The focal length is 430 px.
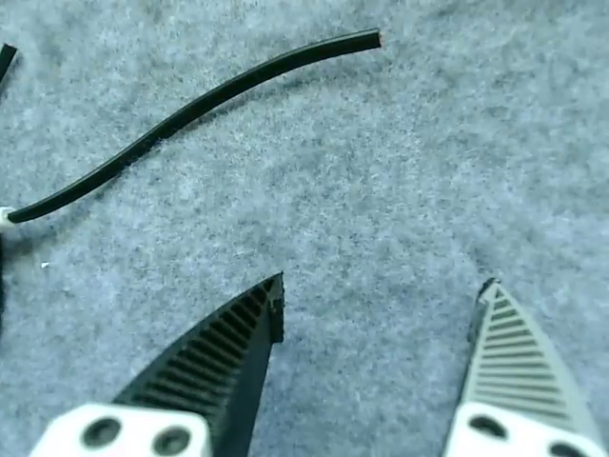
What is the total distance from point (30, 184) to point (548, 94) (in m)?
0.17

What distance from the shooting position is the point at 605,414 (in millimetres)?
113

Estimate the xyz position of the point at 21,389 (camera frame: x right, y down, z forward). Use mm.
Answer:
(-98, 56, 148)

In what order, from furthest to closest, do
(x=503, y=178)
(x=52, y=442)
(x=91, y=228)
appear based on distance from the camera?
(x=91, y=228)
(x=503, y=178)
(x=52, y=442)

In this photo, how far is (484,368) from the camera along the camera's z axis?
9.3cm

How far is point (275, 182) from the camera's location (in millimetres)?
134

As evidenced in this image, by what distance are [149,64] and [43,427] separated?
0.13 meters

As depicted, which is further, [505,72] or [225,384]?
[505,72]

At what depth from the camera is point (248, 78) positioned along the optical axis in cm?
13.4

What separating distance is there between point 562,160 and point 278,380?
0.10 metres

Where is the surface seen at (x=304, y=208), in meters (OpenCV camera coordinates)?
(0.000, -0.006, 0.132)

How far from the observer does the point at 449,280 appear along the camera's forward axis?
0.12m

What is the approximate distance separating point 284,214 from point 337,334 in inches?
1.56

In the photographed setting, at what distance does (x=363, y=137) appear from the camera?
12.9cm

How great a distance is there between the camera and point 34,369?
0.15 m

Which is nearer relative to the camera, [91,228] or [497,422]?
[497,422]

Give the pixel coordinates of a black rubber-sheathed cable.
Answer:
(210, 100)

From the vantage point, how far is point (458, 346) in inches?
4.78
